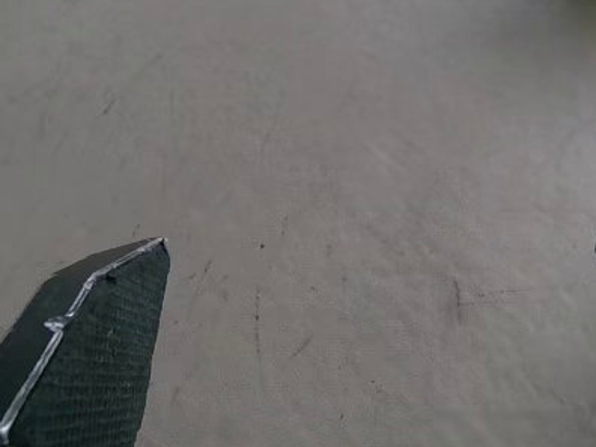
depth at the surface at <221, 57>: 20 cm.
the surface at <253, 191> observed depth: 17 cm.
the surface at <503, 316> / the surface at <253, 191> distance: 7 cm.
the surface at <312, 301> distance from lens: 15 cm.
